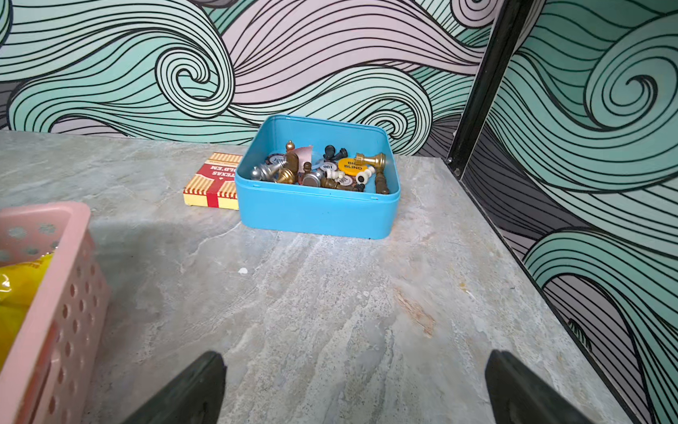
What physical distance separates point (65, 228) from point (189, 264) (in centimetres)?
10.1

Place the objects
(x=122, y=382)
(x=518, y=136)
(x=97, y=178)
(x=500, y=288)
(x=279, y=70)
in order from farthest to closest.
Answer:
(x=279, y=70)
(x=518, y=136)
(x=97, y=178)
(x=500, y=288)
(x=122, y=382)

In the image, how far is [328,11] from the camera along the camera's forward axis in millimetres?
404

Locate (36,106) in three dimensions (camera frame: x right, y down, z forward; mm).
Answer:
(-464, -152, 440)

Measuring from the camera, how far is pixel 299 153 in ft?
1.23

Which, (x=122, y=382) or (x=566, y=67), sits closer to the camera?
(x=122, y=382)

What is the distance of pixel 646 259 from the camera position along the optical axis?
0.24m

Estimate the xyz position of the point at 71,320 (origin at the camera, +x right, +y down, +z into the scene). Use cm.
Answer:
(-15.4, 5.8, 16.5)

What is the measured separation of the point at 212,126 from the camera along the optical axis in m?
0.48

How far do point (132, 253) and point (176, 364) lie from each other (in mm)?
125

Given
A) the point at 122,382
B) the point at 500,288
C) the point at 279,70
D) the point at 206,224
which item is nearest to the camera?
the point at 122,382

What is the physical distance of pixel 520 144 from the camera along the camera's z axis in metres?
0.40

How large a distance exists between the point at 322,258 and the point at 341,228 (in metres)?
0.04

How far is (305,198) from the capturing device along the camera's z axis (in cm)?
29.2

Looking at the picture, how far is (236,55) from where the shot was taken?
427 mm

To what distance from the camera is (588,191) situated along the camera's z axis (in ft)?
0.98

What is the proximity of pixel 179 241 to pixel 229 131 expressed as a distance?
10.00 inches

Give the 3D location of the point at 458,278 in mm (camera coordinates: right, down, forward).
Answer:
(130, 67, 289)

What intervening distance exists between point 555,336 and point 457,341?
100 mm

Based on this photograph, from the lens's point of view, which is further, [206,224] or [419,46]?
[419,46]

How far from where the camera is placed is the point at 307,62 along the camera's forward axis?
43.9 cm

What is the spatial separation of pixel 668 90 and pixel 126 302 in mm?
503
